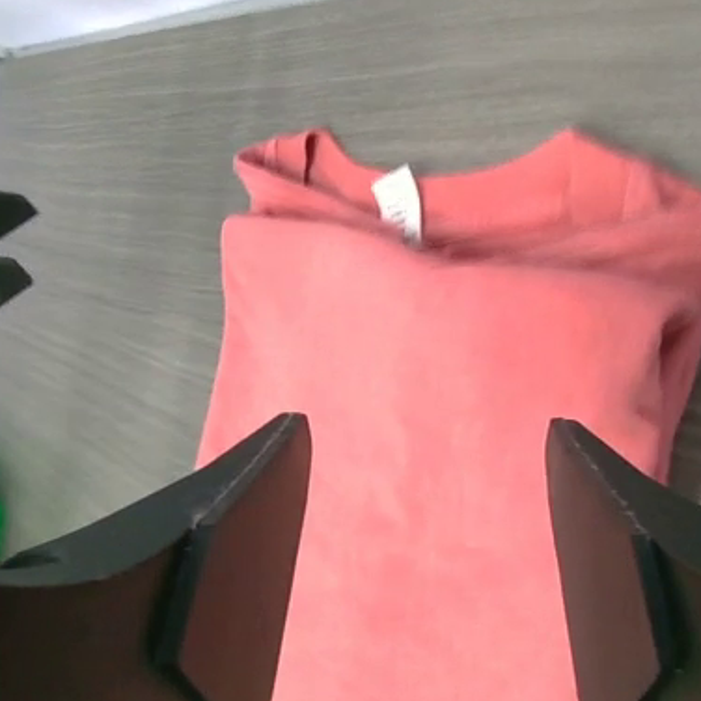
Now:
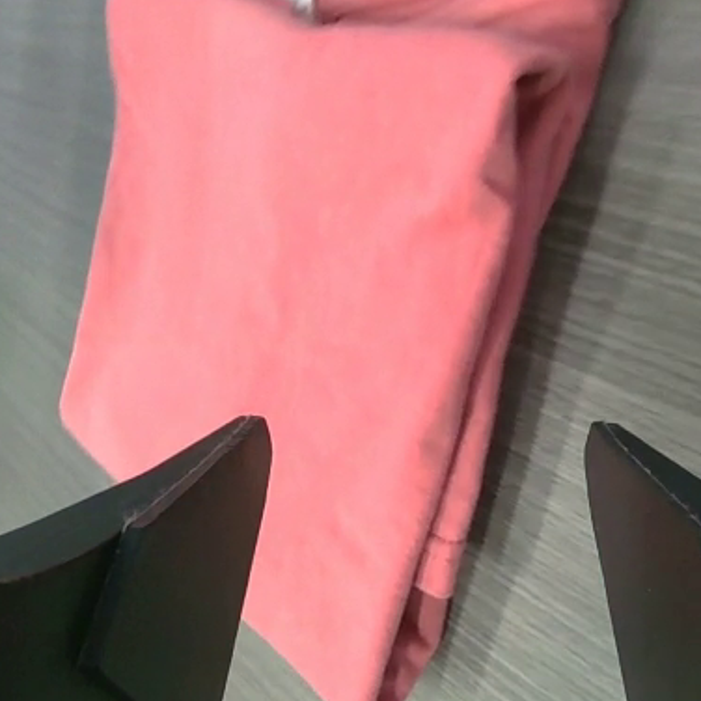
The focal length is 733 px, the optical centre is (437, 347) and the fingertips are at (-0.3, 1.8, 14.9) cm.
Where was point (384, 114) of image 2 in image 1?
[520, 343]
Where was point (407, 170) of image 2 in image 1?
[545, 393]
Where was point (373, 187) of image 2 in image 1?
[511, 406]
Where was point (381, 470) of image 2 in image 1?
[533, 677]
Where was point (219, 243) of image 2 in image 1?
[339, 449]
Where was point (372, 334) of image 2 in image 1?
[514, 542]
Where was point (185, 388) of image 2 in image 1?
[303, 587]
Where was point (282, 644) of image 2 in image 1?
out of view
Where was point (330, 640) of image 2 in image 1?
out of view
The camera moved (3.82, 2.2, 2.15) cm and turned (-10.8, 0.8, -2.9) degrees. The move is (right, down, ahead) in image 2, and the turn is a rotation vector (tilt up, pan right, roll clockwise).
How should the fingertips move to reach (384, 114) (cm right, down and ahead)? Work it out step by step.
Match in image 1: (520, 343)
Lens distortion: small
Corrected for the turn = (520, 343) rotated by (10.8, -0.8, 2.9) degrees = (515, 207)
Parallax in x = 515 - 384 = 131 px
Pixels from centre = 515 - 437 = 78 px
Depth = (focal length · move right - pixels from centre · move ahead) / parallax = (733 · 3.82 - 78 · 2.15) / 131 = (2800.06 - 167.7) / 131 = 2632.36 / 131 = 20.1 cm
Right of the camera = (x - centre x) · depth / focal length = (384 - 437) · 20.1 / 733 = -1.5 cm
Down from the camera = (y - centre y) · depth / focal length = (114 - 347) · 20.1 / 733 = -6.4 cm
From the fingertips = (right, down, depth) - fingertips = (-1.5, -6.4, 20.1) - (-0.3, 1.8, 14.9) = (-1.2, -8.2, 5.2) cm
Would closing now pinch that exact spot? no
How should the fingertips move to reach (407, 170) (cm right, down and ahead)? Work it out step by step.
Match in image 1: (545, 393)
Lens distortion: small
Corrected for the turn = (545, 393) rotated by (10.8, -0.8, 2.9) degrees = (536, 260)
Parallax in x = 536 - 407 = 129 px
Pixels from centre = 536 - 437 = 99 px
Depth = (focal length · move right - pixels from centre · move ahead) / parallax = (733 · 3.82 - 99 · 2.15) / 129 = (2800.06 - 212.85) / 129 = 2587.21 / 129 = 20.1 cm
Right of the camera = (x - centre x) · depth / focal length = (407 - 437) · 20.1 / 733 = -0.8 cm
Down from the camera = (y - centre y) · depth / focal length = (170 - 347) · 20.1 / 733 = -4.9 cm
From the fingertips = (right, down, depth) - fingertips = (-0.8, -4.9, 20.1) - (-0.3, 1.8, 14.9) = (-0.5, -6.7, 5.2) cm
Would closing now pinch that exact spot? no
